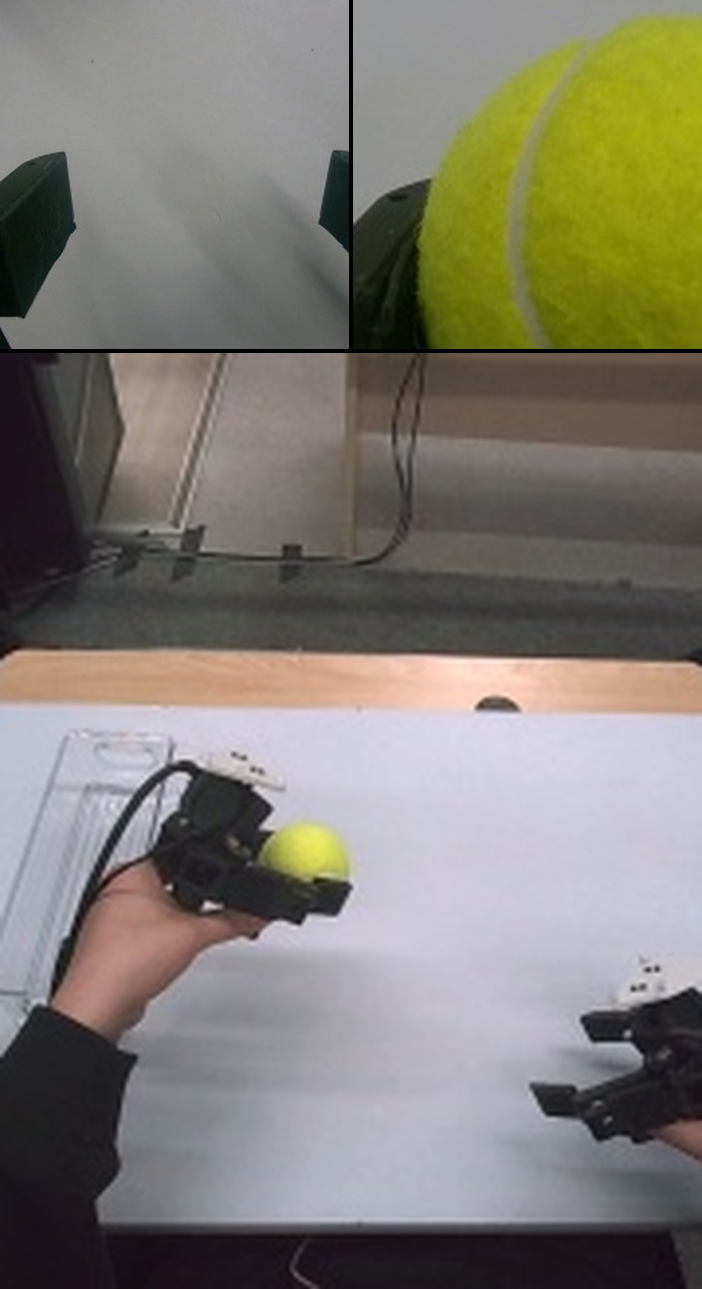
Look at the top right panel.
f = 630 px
Operator: Say the depth of the surface at <519, 32>.
Robot: 10in, roughly.
Operator: What's the distance between the surface at <694, 4> and the surface at <365, 73>?
Robot: Roughly 6in.
Operator: If you stretched a string from the surface at <495, 47> straight to the surface at <631, 7>, how long would it be?
Robot: ~3in
Operator: Where along the depth axis is the surface at <501, 30>, counting from the camera?
Robot: About 10in from the camera.
Operator: Estimate, in the real 3D scene, the distance from the surface at <519, 32> to the surface at <461, 16>.
Robot: About 1in.
